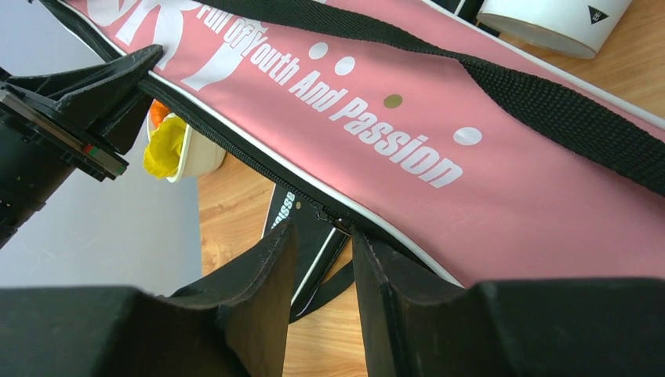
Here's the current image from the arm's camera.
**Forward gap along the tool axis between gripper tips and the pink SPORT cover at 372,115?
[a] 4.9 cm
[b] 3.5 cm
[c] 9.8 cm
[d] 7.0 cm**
[a] 4.9 cm

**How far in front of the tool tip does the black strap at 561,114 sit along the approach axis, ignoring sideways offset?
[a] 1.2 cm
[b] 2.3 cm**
[b] 2.3 cm

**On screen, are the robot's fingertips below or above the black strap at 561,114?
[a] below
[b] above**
[a] below

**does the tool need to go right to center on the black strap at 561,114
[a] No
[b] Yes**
[b] Yes

